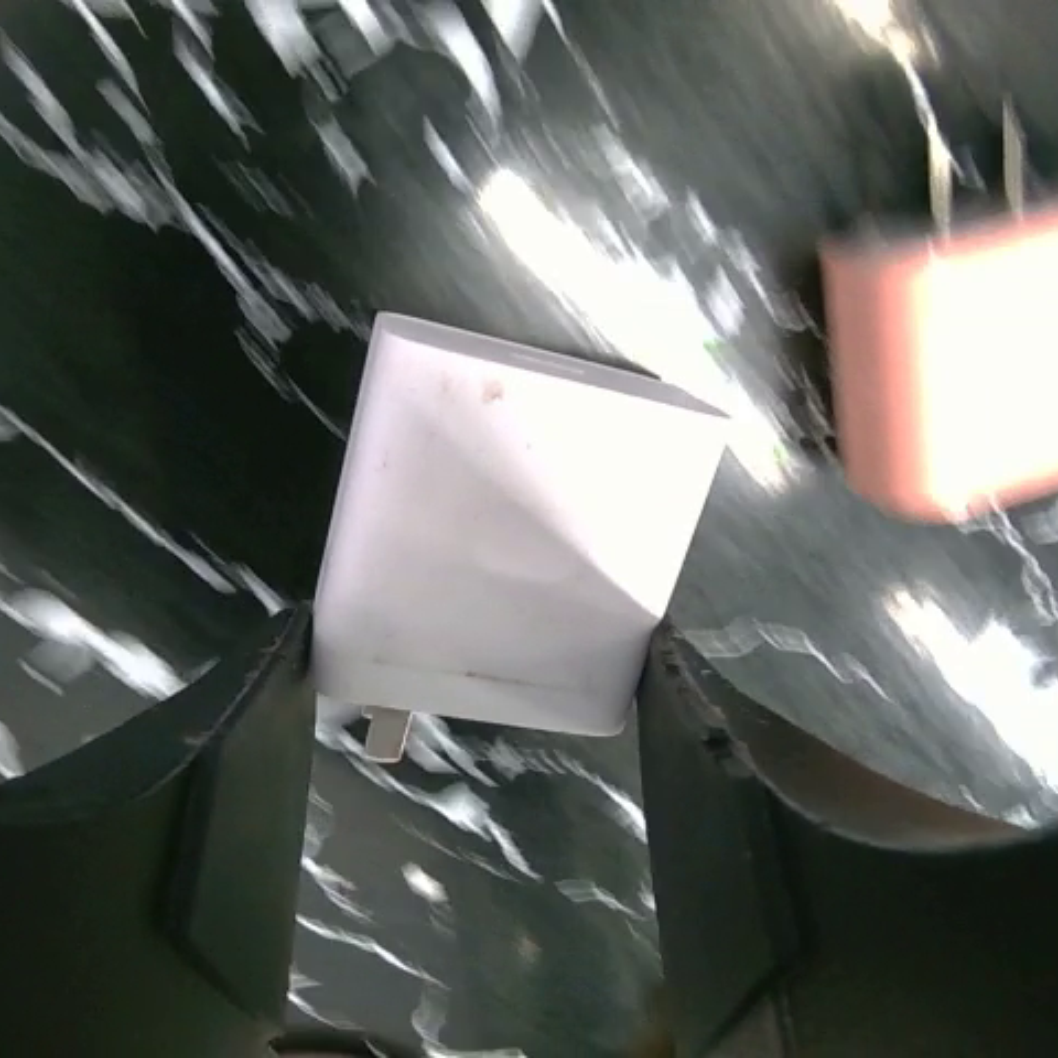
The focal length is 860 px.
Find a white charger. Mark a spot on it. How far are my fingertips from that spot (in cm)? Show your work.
Where the fingertips would meet: at (483, 648), depth: about 14.9 cm
White charger: at (523, 486), depth: about 12.3 cm
Ahead = object depth - fingertip depth = 12.3 - 14.9 = -2.6 cm
Right of the fingertips: about 0.6 cm
Down from the fingertips: about -2.7 cm
Distance = sqrt(ahead^2 + right^2 + down^2) = sqrt((-2.6)^2 + 0.6^2 + (-2.7)^2) = 3.8 cm
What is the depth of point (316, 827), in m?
0.176
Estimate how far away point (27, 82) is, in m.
0.122
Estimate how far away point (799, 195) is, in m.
0.145
